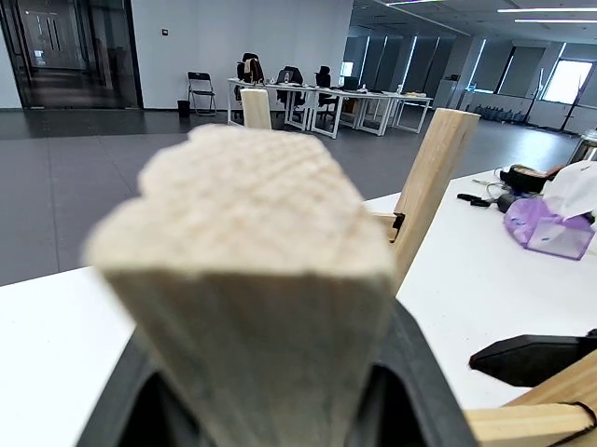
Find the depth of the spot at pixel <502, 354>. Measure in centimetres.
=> Approximately 15.7 cm
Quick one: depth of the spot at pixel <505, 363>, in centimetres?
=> Approximately 15.6 cm
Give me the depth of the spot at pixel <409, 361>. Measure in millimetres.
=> Approximately 53 mm
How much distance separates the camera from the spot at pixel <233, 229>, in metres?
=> Approximately 0.048 m
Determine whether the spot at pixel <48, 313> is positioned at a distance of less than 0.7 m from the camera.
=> Yes
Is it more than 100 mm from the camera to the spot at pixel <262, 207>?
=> No
